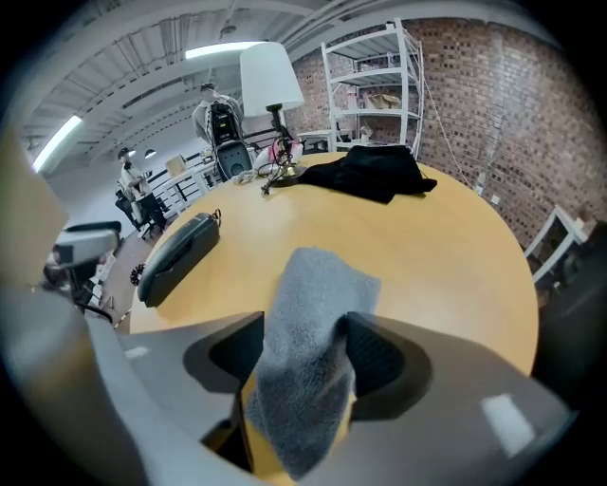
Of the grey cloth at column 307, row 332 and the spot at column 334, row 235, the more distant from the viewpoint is the spot at column 334, row 235.
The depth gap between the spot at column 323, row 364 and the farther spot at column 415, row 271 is 69 millimeters.
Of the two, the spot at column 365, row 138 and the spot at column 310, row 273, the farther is the spot at column 365, row 138.
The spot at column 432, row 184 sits 242 millimeters from the camera.
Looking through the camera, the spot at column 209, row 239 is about 228 millimeters away.
